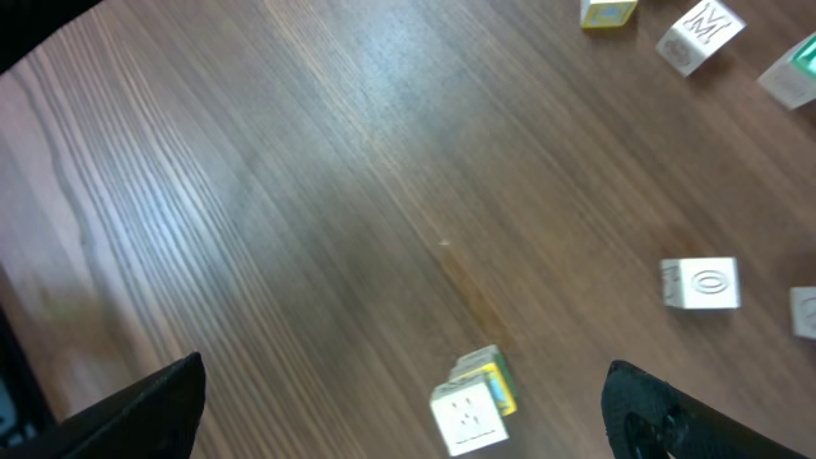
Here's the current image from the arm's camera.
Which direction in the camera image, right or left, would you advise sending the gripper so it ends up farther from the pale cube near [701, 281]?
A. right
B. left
B
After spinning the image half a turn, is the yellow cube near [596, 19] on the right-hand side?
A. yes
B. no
B
